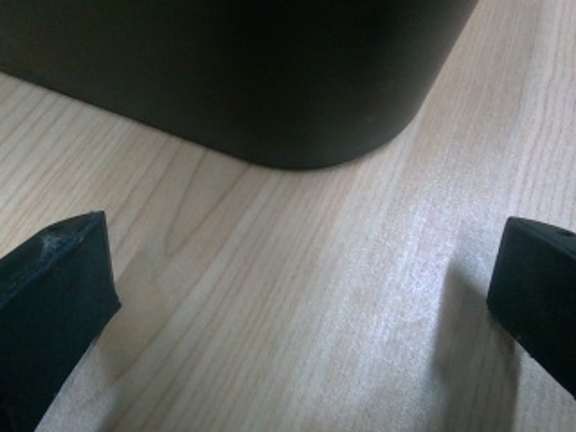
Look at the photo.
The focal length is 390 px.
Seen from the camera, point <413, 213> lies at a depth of 4.2 inches.
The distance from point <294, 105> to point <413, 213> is 1.8 inches.
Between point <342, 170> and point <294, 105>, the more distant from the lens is point <342, 170>.
